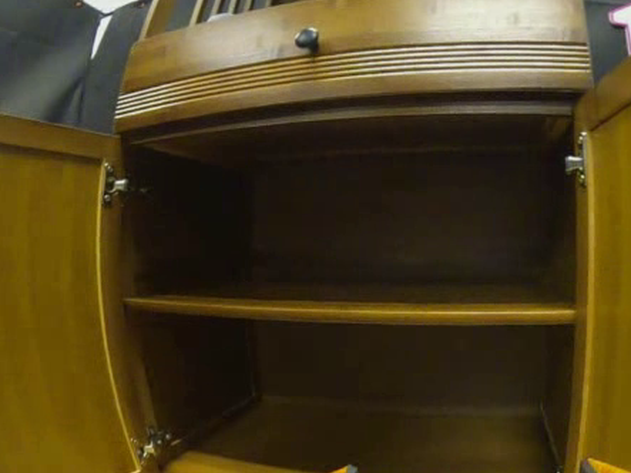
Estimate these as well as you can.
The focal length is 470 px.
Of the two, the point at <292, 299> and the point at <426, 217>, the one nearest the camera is the point at <292, 299>.
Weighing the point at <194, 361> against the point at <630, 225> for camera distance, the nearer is the point at <630, 225>.
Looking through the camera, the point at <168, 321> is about 67.9 cm away.
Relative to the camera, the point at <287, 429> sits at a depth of 73.8 cm.
